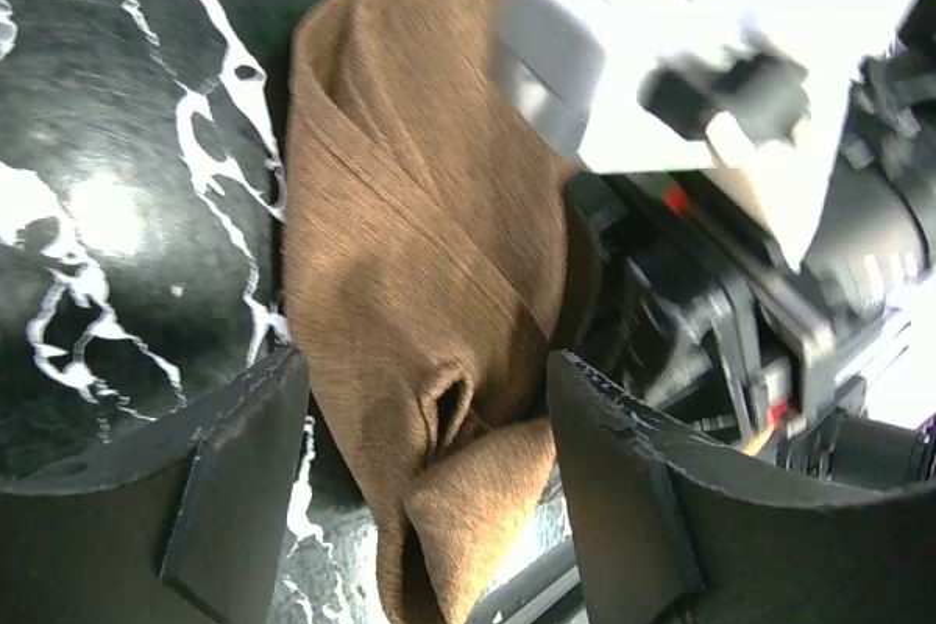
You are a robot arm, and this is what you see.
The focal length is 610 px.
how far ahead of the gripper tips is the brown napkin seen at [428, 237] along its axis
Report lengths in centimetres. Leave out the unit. 5
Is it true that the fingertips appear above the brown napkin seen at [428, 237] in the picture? no
